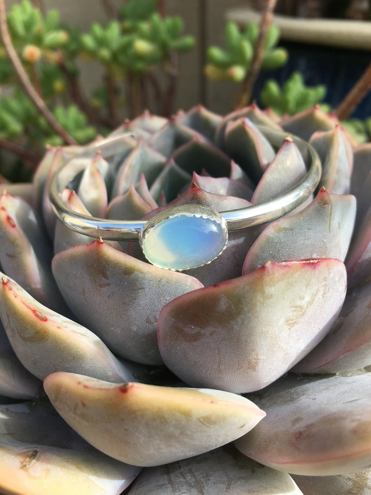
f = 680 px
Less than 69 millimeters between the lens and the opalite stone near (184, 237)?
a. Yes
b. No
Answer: b
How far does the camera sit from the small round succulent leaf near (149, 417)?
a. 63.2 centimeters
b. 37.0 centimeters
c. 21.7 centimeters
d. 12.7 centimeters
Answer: d
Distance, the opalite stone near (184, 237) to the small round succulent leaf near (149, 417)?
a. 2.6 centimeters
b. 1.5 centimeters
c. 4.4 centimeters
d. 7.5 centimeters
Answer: c
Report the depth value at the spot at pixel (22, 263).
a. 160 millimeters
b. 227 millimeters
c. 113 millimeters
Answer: a
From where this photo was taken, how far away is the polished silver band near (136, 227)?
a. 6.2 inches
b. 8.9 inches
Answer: a
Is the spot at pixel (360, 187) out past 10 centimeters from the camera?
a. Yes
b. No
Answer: a
